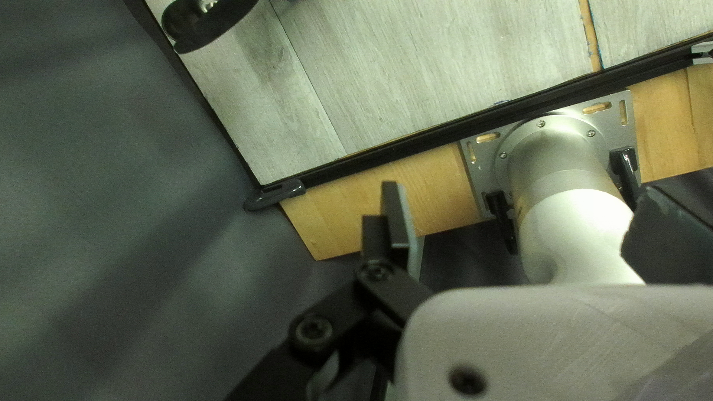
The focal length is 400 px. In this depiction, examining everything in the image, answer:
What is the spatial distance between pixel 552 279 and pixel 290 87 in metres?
0.392

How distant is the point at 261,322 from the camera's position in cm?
55.3

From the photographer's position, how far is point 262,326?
1.810 feet

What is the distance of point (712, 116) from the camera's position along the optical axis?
436 millimetres

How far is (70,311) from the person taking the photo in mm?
379

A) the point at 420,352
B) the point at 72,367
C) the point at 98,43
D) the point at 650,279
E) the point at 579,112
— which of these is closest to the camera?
the point at 420,352

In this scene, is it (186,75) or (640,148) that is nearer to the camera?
(640,148)

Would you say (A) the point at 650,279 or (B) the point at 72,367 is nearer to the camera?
(A) the point at 650,279

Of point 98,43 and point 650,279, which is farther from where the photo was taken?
point 98,43

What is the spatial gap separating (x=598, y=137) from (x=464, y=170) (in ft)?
0.517

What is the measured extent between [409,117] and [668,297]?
453 mm

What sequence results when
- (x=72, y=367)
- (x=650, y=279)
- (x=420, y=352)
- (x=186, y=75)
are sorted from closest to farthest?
(x=420, y=352) < (x=650, y=279) < (x=72, y=367) < (x=186, y=75)

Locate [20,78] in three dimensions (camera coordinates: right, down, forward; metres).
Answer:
(-0.341, -0.125, 0.408)

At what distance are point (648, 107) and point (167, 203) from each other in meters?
0.575

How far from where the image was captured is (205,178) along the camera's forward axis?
0.562 meters

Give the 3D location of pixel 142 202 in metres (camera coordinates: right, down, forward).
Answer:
(-0.250, 0.002, 0.473)

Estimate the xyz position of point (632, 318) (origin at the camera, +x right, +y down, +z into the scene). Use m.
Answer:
(0.052, 0.022, 0.074)

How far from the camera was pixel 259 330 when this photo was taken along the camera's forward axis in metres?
0.544

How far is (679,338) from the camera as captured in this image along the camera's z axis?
0.231 feet

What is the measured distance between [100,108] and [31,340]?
25.9 cm

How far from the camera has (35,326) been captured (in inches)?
13.93

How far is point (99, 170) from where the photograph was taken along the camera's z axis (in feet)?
1.457

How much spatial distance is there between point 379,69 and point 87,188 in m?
0.354
